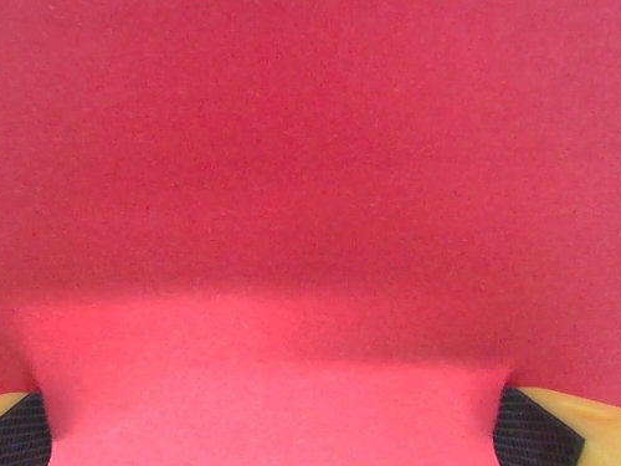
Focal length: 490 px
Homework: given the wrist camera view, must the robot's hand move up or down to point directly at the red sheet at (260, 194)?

Up

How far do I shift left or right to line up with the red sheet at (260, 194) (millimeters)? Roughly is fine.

Left: 2 millimetres

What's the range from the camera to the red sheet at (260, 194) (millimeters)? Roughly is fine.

Approximately 72 millimetres

